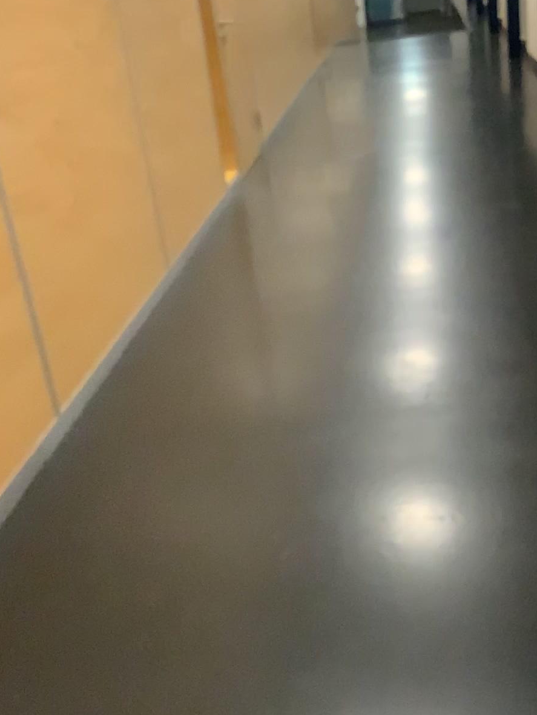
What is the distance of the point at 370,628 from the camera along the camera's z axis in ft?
7.22

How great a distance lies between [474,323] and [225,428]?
114 centimetres

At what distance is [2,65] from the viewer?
10.3 ft

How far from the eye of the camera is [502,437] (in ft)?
9.57

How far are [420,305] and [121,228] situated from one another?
1.32 meters

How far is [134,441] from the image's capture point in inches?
128

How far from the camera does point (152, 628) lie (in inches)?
91.5

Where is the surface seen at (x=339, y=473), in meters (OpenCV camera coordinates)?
(0.21, 0.34, 2.87)

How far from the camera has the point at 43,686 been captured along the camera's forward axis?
2.19 metres

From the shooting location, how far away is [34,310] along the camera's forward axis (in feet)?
10.7

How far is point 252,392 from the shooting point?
3.49m

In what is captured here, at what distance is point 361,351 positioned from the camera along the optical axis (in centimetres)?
367

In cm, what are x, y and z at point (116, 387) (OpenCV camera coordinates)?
(-57, 11, 369)

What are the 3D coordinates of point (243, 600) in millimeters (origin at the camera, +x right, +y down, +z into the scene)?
(-59, 587, 2369)
